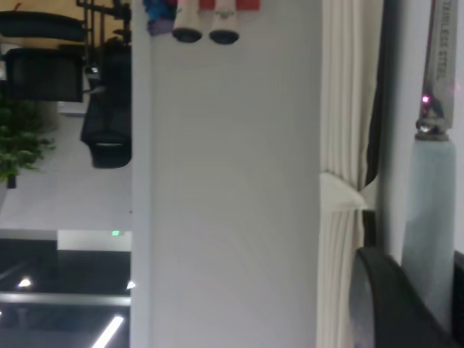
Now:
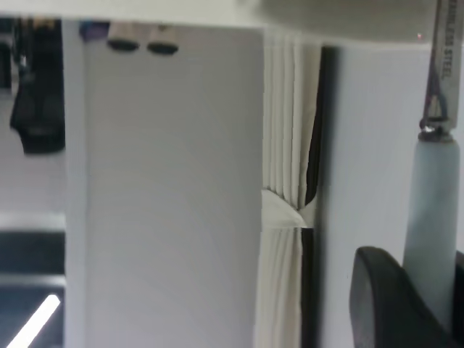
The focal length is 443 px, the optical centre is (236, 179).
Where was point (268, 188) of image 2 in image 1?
[327, 170]
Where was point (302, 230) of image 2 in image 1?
[363, 212]
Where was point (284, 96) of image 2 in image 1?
[343, 74]
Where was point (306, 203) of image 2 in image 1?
[367, 183]
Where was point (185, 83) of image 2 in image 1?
[245, 72]
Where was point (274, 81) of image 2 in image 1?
[333, 60]
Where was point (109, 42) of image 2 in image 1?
[174, 34]
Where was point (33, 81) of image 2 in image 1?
[103, 93]
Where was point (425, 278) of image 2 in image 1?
on the gripper
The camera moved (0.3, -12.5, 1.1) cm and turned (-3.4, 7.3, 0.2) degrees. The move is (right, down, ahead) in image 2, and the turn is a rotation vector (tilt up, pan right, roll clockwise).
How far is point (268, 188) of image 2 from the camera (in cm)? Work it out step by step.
Match in image 1: (327, 170)
Lens distortion: small
Corrected for the turn = (327, 170) rotated by (3.4, -7.3, -0.2) degrees = (269, 144)
Shift in y = 144 − 188 = -44 px
Pixels from centre = 144 − 179 = -35 px
Depth = (focal length × move down − pixels from centre × move ahead) / shift = (443 × (-12.5) − (-35) × 1.1) / (-44) = (-5537.5 − (-38.5)) / (-44) = -5499 / (-44) = 125.0 cm
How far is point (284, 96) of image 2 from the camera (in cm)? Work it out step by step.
Match in image 1: (343, 74)
Lens distortion: small
Corrected for the turn = (343, 74) rotated by (3.4, -7.3, -0.2) degrees = (286, 48)
Shift in y = 48 − 96 = -48 px
Pixels from centre = 48 − 179 = -131 px
Depth = (focal length × move down − pixels from centre × move ahead) / shift = (443 × (-12.5) − (-131) × 1.1) / (-48) = (-5537.5 − (-144.1)) / (-48) = -5393.4 / (-48) = 112.4 cm
